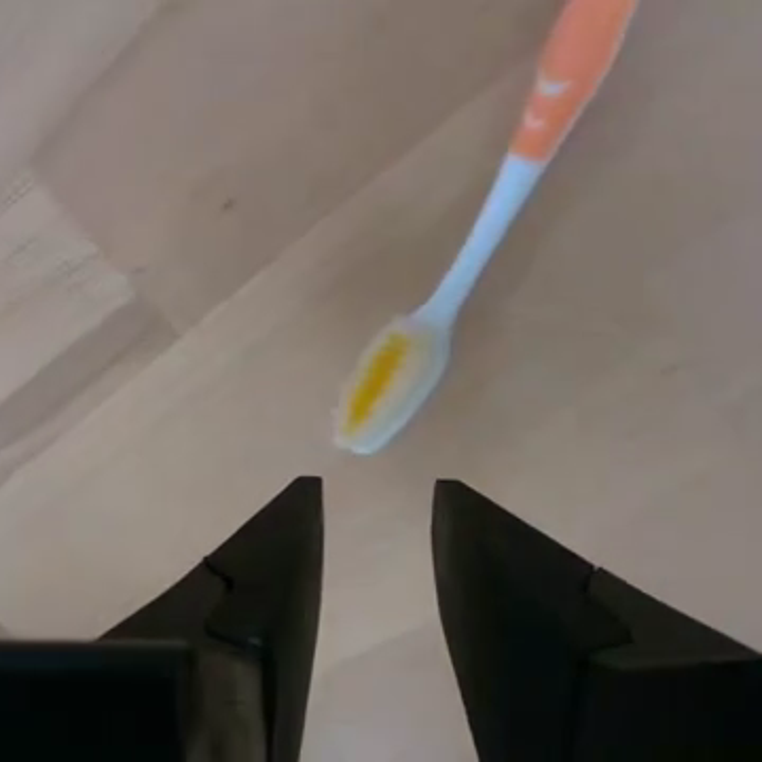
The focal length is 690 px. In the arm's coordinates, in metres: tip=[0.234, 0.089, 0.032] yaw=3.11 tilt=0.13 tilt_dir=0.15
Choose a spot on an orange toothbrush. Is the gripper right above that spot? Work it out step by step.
Orange toothbrush: pixel (479, 240)
Spot straight below the gripper: (383, 410)
Offset right in the image ≈ 0.017 m
Offset up in the image ≈ 0.036 m
Image right, in the arm's axes = (cos(yaw), sin(yaw)) = (cos(3.11), sin(3.11)) = (-1.000, 0.032)
Image up, in the arm's axes = (-sin(yaw), cos(yaw)) = (-0.032, -1.000)
Move = offset right · image right + offset up · image up = 0.017 · (-1.000, 0.032) + 0.036 · (-0.032, -1.000) = (-0.018, -0.035) m
New position = tip + move = (0.234, 0.089) + (-0.018, -0.035) = (0.216, 0.054) m
Distance to move = √((-0.018)² + (-0.035)²) = 0.039 m
Lined up (within 0.02 m)? 0.039 ≥ 0.02, so no
